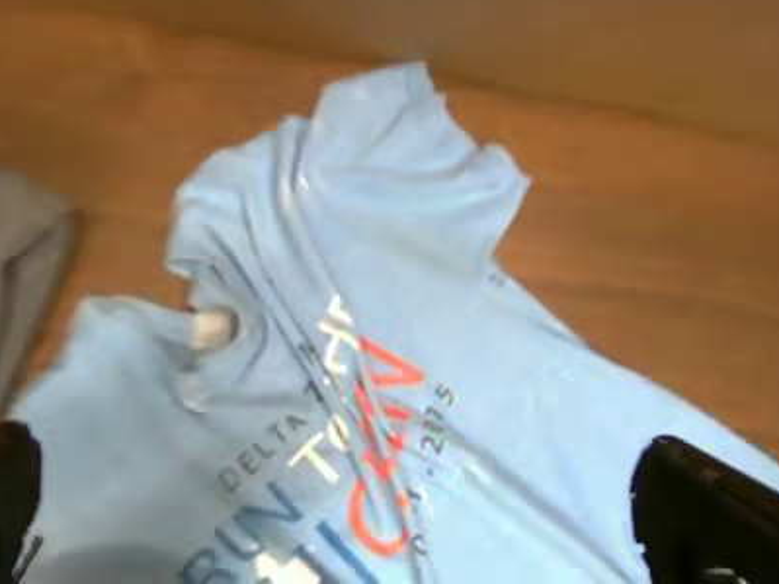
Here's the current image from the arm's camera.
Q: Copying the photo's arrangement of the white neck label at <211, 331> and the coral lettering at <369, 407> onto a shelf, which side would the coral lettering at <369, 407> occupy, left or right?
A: right
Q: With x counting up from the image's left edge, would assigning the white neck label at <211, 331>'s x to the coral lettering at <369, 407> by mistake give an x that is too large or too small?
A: too small
